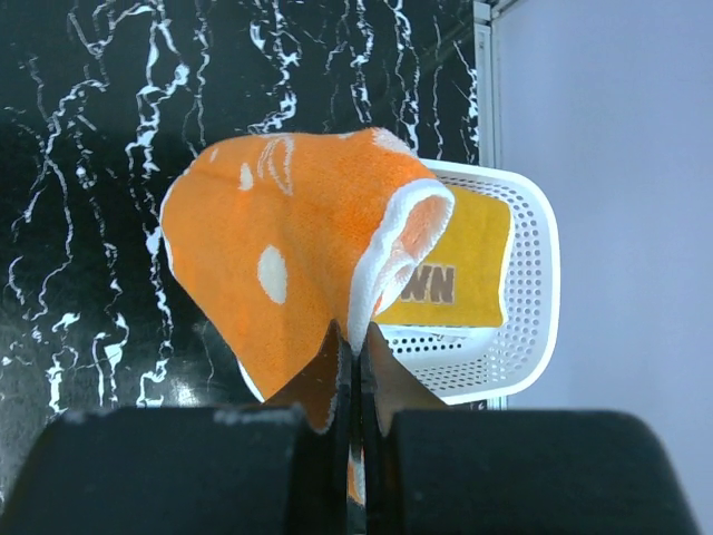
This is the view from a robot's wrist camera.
Estimate the true distance between the basket seen at (524, 323) and the yellow towel seen at (468, 268). A rough figure will do.
=> About 15 centimetres
What's the depth of the yellow towel seen at (468, 268) in this frame? A rough figure will do.
=> About 42 centimetres
Guess how far the orange towel seen at (279, 252) is from the lens. A rough figure will do.
=> About 15 centimetres
